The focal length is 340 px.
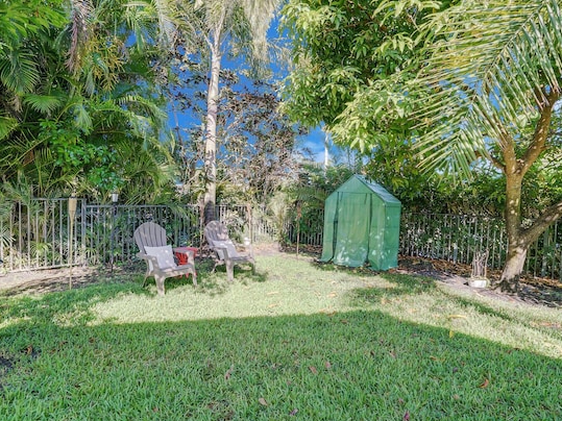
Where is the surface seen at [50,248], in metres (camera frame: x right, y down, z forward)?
(-4.84, 0.80, 6.91)

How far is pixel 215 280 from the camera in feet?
20.9

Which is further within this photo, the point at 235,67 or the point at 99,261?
the point at 235,67

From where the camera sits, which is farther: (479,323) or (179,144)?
(179,144)

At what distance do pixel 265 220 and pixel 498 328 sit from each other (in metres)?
8.39

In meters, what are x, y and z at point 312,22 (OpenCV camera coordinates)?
(0.44, -2.67, 4.80)

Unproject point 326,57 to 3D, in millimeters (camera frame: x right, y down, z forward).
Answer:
(755, -2539, 5634)

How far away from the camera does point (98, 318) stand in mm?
4196

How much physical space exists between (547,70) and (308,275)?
530 cm

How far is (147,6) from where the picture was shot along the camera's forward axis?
21.7 ft

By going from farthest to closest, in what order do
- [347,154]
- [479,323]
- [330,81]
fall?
[347,154]
[330,81]
[479,323]

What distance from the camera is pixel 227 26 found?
30.6ft

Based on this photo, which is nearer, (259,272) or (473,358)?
(473,358)

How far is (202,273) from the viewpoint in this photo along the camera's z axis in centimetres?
691

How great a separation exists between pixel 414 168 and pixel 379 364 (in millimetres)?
4251

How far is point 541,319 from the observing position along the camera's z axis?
187 inches

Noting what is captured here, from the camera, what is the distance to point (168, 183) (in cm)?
921

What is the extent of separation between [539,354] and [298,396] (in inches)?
104

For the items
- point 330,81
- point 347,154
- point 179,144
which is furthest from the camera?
point 347,154

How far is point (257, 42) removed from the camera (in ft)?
33.7

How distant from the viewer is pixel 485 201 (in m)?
8.13

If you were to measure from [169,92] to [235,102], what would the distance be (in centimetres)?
232

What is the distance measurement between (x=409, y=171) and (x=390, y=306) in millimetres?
3037
